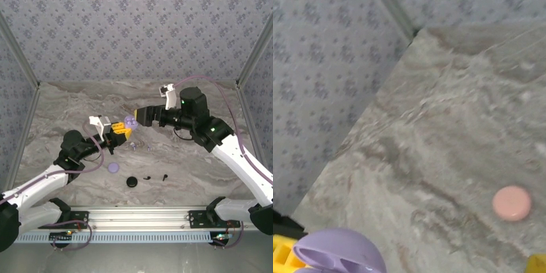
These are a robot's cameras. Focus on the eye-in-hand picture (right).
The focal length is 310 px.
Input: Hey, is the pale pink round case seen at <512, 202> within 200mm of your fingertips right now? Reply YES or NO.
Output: NO
